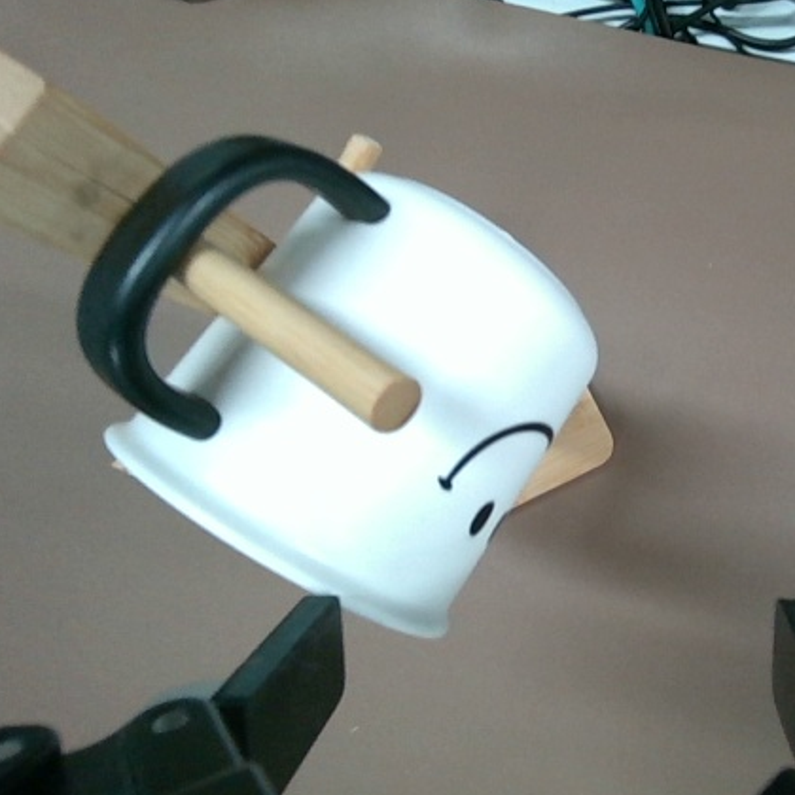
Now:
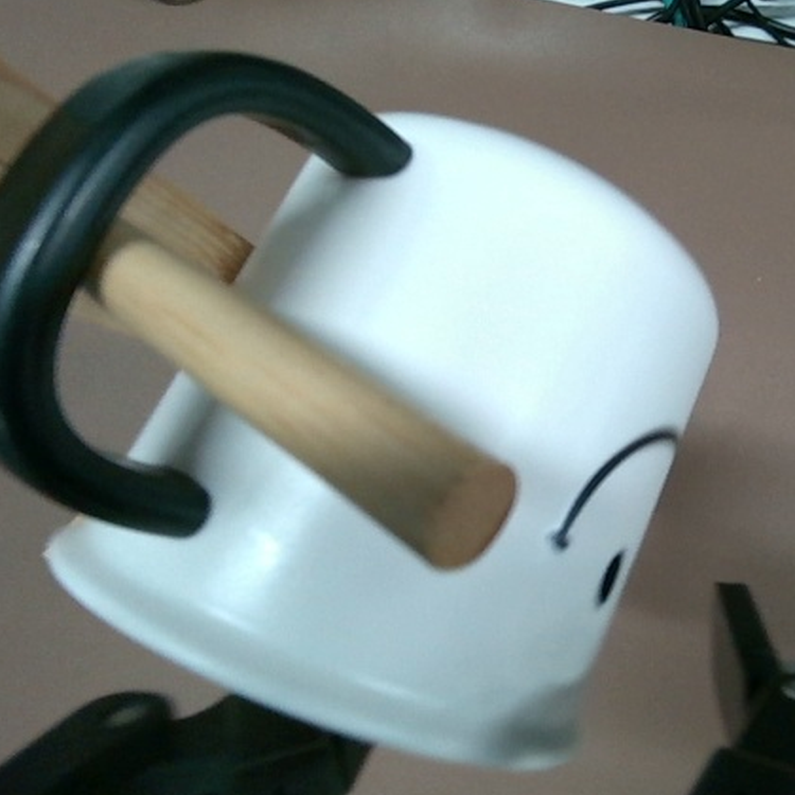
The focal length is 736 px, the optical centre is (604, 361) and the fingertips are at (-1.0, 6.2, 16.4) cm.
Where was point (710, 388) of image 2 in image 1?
[663, 360]
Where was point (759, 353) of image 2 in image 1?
[708, 330]
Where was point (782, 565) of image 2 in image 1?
[721, 516]
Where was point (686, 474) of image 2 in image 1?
[638, 433]
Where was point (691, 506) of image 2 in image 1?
[643, 462]
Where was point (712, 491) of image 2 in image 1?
[662, 449]
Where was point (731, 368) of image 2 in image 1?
[682, 342]
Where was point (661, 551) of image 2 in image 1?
[616, 501]
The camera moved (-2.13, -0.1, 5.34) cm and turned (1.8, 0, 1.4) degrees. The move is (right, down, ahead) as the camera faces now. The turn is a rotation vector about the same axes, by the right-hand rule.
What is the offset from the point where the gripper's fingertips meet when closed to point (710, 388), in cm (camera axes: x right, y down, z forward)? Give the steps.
Match in image 1: (663, 360)
Lens distortion: small
Without the rotation = (663, 360) rotated by (-1.8, 0, -1.4) degrees = (663, 382)
Shift in x = 663 - 710 = -47 px
Pixels from centre = 663 - 604 = 59 px
Depth = (focal length * move right - pixels from centre * move ahead) / shift = (736 * (-2.13) - 59 * 5.34) / (-47) = (-1567.68 - 315.06) / (-47) = -1882.74 / (-47) = 40.1 cm
Right of the camera = (x - centre x) * depth / focal length = (710 - 604) * 40.1 / 736 = 5.8 cm
Down from the camera = (y - centre y) * depth / focal length = (388 - 361) * 40.1 / 736 = 1.5 cm
Offset = (right, down, depth) - fingertips = (5.8, 1.5, 40.1) - (-1.0, 6.2, 16.4) = (6.8, -4.7, 23.7) cm
Between the fingers? no
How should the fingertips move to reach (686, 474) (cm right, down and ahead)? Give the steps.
Match in image 1: (638, 433)
Lens distortion: small
Without the rotation = (638, 433) rotated by (-1.8, 0, -1.4) degrees = (640, 456)
Shift in x = 640 - 686 = -46 px
Pixels from centre = 640 - 604 = 36 px
Depth = (focal length * move right - pixels from centre * move ahead) / shift = (736 * (-2.13) - 36 * 5.34) / (-46) = (-1567.68 - 192.24) / (-46) = -1759.92 / (-46) = 38.3 cm
Right of the camera = (x - centre x) * depth / focal length = (686 - 604) * 38.3 / 736 = 4.3 cm
Down from the camera = (y - centre y) * depth / focal length = (474 - 361) * 38.3 / 736 = 5.9 cm
Offset = (right, down, depth) - fingertips = (4.3, 5.9, 38.3) - (-1.0, 6.2, 16.4) = (5.3, -0.3, 21.9) cm
Between the fingers? no
